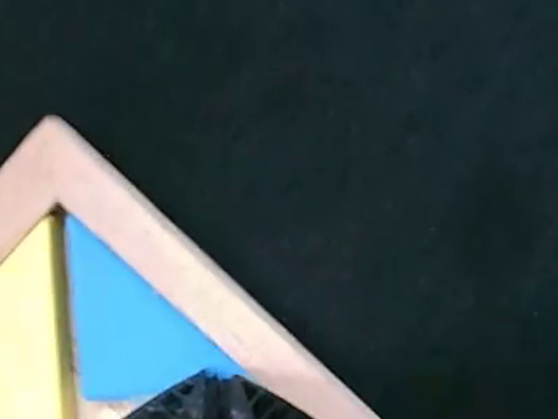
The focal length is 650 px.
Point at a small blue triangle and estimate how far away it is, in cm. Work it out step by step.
Location: (139, 346)
Endpoints: (79, 377), (157, 292)
Apparent size = √((157 − 79)² + (377 − 292)²) = 115 px
Real size ≈ 2.3 cm
Distance from the camera = focal length × real size / apparent size = 650 × 2.3 / 115 = 13.0 cm
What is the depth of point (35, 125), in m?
0.125
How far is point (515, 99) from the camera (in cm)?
12.1
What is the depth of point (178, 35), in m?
0.122
